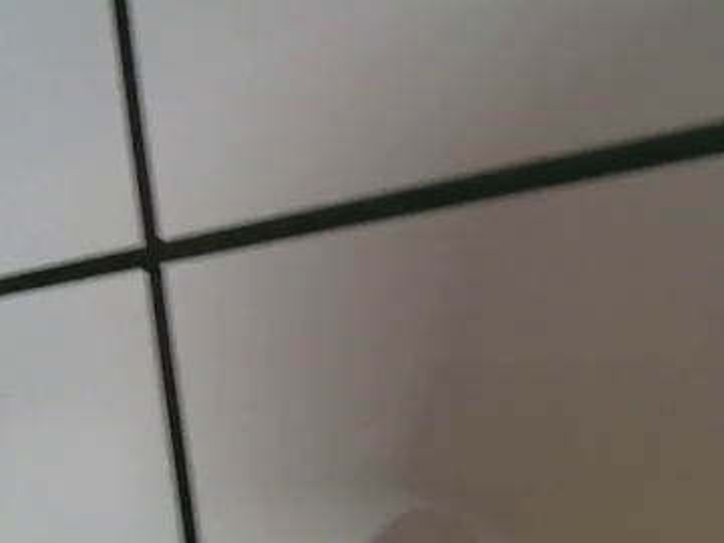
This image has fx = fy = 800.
### Using depth, how far is the glossy white tiled tabletop located at (556, 55) from the spot at (7, 519), in centimeters? Tell me briefly.
Estimated: 12.7 centimetres.

### Work out how far the spot at (75, 51) is from the camera's viewpoint. (in centimeters) Tell me briefly.
Somewhere near 13.9 centimetres.

### Give the depth of the spot at (487, 513) relative to the camera. (in centimeters) Answer in a sentence.
I'd say 10.5 centimetres.

